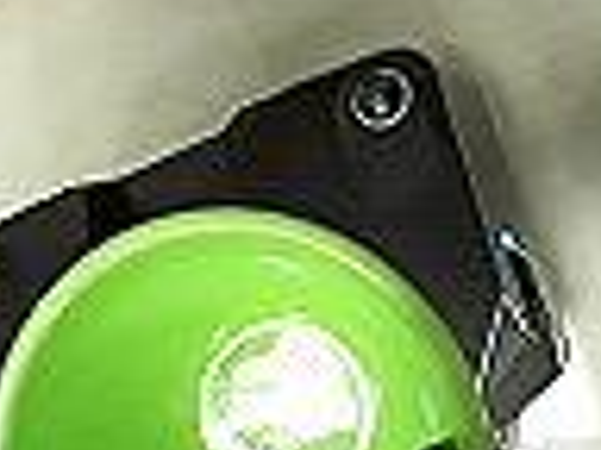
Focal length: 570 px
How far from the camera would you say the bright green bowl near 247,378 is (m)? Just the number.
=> 0.178
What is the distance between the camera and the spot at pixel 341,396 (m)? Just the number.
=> 0.171
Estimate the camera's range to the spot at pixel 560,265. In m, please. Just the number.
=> 0.658
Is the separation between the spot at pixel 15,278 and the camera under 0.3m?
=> no
